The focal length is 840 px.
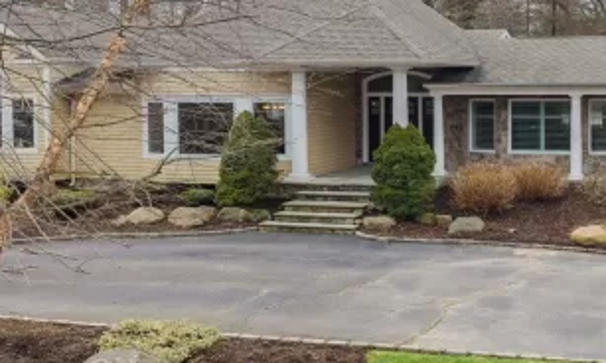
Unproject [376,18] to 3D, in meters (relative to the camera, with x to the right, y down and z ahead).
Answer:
(1.68, -3.72, 18.79)

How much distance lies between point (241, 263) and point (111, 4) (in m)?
6.93

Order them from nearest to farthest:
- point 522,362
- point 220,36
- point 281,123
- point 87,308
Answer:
point 522,362 < point 87,308 < point 220,36 < point 281,123

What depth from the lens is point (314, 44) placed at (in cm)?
1786

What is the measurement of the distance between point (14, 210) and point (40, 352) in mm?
2061

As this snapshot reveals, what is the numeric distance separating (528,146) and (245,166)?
644 centimetres

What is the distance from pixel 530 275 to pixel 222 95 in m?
8.72

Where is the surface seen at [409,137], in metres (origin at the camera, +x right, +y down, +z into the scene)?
(2.09, -0.87, 16.11)

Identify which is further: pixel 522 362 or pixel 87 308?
pixel 87 308

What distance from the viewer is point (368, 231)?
15.7m

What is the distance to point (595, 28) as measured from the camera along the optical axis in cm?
3825

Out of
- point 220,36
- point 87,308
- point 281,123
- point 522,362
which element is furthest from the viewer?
point 281,123

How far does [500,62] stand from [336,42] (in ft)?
14.3

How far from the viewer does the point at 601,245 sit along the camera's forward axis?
13.7 m

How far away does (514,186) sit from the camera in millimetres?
15794

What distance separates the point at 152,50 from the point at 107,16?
891mm

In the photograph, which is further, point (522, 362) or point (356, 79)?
point (356, 79)

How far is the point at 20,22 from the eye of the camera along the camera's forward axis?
6.56 metres

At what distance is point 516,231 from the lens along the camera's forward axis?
14.9m

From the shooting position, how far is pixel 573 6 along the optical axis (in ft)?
125

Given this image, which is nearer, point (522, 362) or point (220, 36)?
point (522, 362)

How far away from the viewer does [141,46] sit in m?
7.54

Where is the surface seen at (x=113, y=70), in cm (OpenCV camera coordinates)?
(-160, -97, 735)
